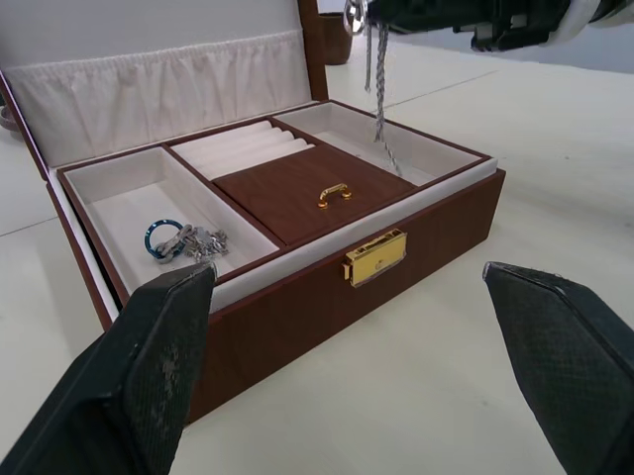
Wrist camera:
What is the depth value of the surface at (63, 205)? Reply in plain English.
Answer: It's about 20.3cm away.
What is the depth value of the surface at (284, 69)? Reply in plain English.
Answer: It's about 32.8cm away.
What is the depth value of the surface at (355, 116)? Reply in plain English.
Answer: It's about 31.8cm away.
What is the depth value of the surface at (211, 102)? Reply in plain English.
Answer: It's about 30.0cm away.
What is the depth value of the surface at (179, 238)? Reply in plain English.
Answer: It's about 19.6cm away.
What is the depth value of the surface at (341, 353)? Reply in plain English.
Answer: It's about 19.0cm away.
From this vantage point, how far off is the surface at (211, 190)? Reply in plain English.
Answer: 21.0cm or so.
